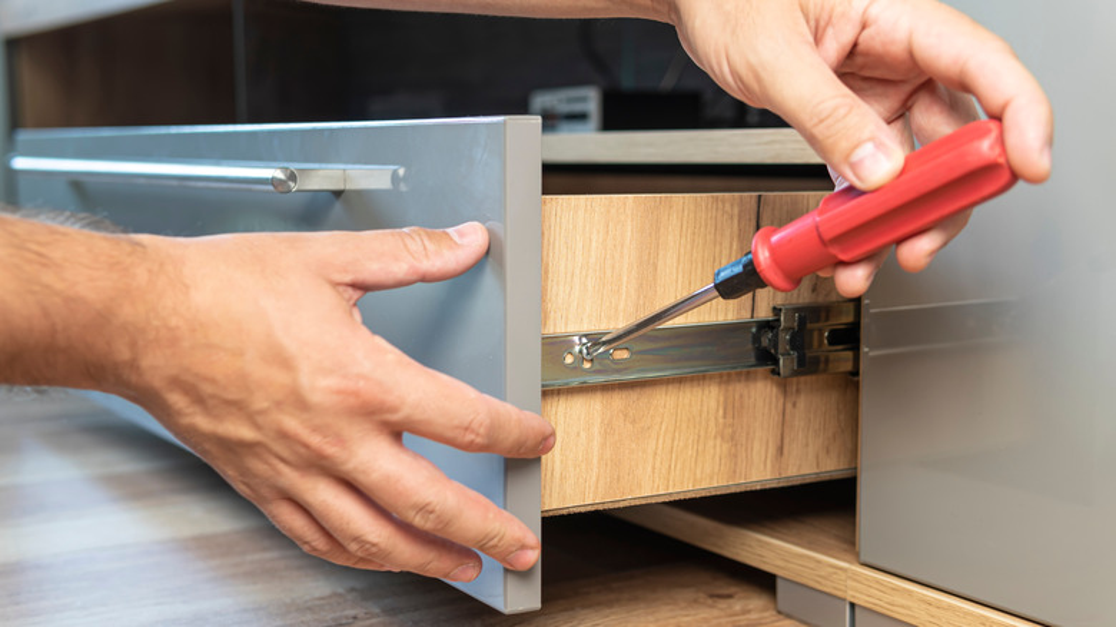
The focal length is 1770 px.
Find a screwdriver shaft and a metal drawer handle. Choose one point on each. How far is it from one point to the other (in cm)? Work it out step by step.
Screwdriver shaft: pixel (648, 322), depth ≈ 76.9 cm
Metal drawer handle: pixel (219, 175), depth ≈ 88.3 cm
Difference across the image ≈ 22.1 cm
Depth difference = 88.3 − 76.9 = 11.4 cm
Distance = √(difference across the image² + depth difference²) = √(22.1² + 11.4²) = 24.9 cm
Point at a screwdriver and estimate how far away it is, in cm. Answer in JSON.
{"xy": [853, 224], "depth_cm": 69.3}
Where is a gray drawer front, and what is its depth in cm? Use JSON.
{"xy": [411, 315], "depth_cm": 78.8}
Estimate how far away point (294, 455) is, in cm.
70.3
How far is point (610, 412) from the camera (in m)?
0.795
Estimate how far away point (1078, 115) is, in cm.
76.1
